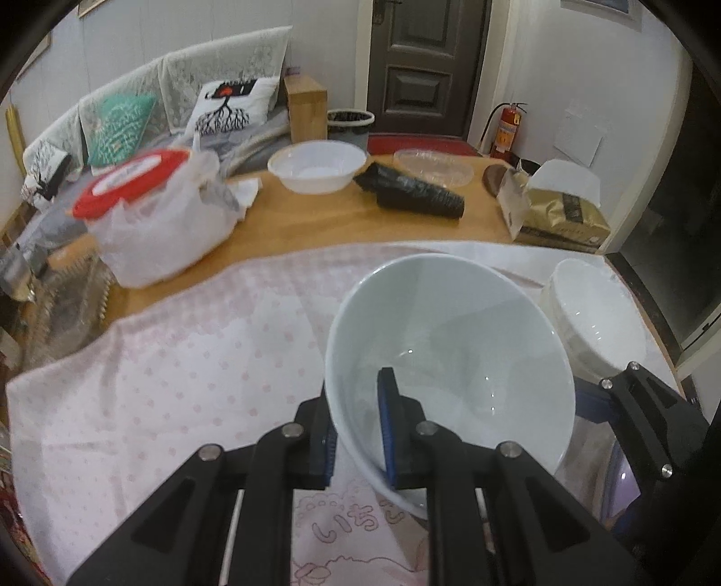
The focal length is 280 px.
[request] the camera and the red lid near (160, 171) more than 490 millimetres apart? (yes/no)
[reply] no
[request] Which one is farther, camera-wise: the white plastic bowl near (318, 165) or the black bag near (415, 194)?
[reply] the white plastic bowl
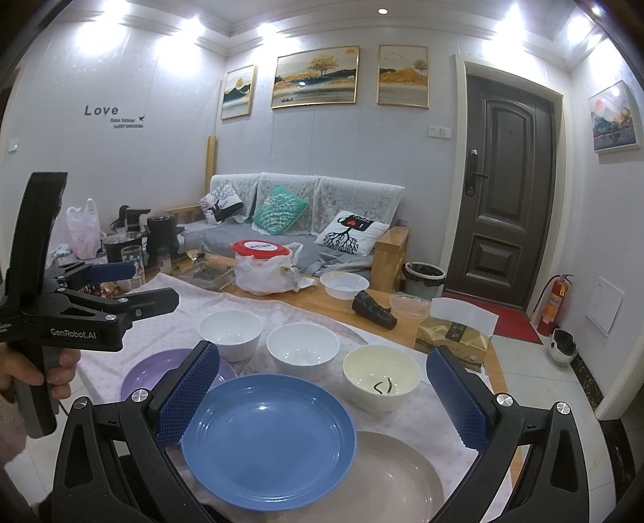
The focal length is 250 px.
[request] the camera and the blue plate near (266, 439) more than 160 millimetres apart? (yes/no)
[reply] yes
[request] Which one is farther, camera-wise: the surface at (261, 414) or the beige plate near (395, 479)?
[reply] the surface at (261, 414)
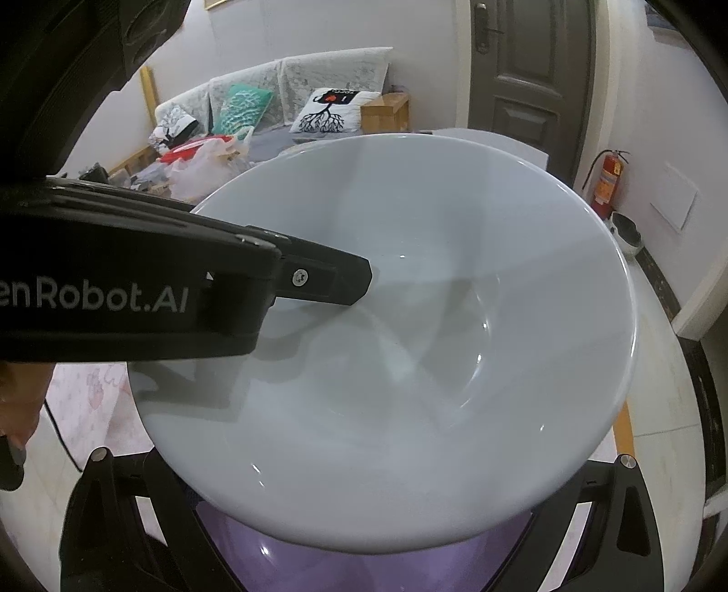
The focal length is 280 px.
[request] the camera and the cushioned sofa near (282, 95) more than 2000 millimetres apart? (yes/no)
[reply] no
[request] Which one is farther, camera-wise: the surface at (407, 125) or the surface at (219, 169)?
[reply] the surface at (407, 125)
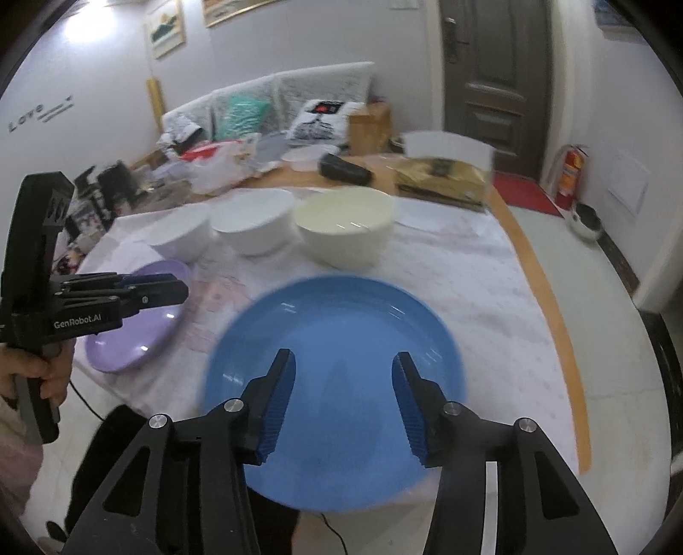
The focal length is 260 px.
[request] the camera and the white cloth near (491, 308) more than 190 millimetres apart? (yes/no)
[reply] yes
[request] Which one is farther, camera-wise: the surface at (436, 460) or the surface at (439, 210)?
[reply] the surface at (439, 210)
